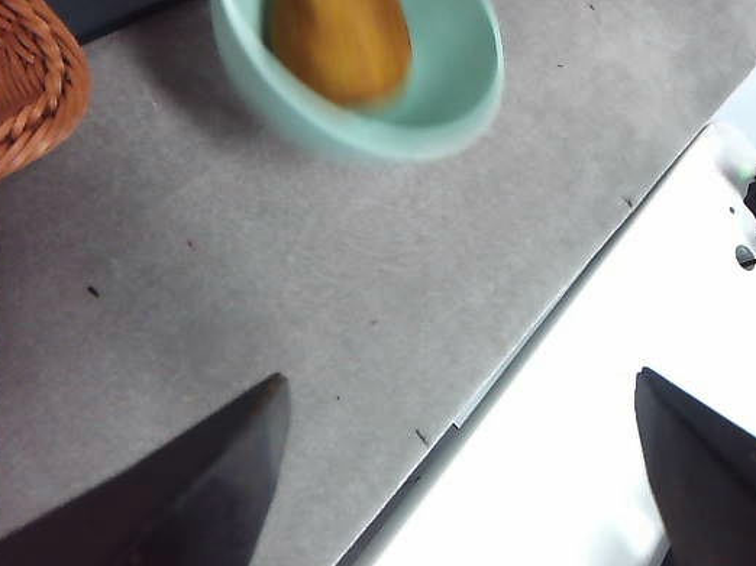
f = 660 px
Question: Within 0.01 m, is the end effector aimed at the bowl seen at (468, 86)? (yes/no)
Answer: no

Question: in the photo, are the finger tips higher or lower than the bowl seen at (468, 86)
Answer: lower

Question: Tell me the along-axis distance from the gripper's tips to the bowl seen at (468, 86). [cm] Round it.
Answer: around 23 cm

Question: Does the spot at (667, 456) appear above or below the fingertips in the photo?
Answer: below

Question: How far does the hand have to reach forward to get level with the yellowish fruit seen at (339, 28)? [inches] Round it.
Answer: around 8 in

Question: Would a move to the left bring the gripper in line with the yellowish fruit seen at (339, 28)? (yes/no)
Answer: yes

